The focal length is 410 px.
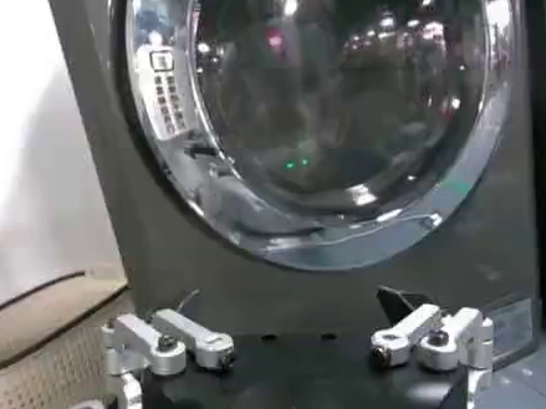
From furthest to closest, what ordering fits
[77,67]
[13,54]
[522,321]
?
[13,54] → [522,321] → [77,67]

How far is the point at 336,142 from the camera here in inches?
23.04

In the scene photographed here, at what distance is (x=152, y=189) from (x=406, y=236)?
0.349 metres

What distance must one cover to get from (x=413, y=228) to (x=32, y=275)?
3.906 ft

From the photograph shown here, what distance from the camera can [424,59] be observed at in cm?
58.3

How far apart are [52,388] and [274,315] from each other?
421 millimetres

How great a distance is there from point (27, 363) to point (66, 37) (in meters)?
0.517

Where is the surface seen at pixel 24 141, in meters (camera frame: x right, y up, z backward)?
(-0.745, 0.191, -1.216)

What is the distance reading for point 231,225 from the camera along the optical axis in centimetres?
51.8

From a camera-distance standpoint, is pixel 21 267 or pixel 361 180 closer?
pixel 361 180

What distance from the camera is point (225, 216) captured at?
515mm

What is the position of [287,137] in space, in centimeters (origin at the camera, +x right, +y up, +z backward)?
(2.1, 9.4, -57.1)

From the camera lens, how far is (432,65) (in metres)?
0.583

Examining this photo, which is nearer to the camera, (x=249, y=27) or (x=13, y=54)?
(x=249, y=27)

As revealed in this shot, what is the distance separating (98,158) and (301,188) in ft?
0.887

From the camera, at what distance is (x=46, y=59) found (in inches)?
47.70

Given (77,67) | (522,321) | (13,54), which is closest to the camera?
(77,67)

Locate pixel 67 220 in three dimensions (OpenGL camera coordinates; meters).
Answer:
(-0.645, -0.050, -1.284)

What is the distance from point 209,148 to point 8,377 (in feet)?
1.650

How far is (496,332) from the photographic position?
71.3 centimetres

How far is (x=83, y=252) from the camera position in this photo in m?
1.314

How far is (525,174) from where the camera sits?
687 mm
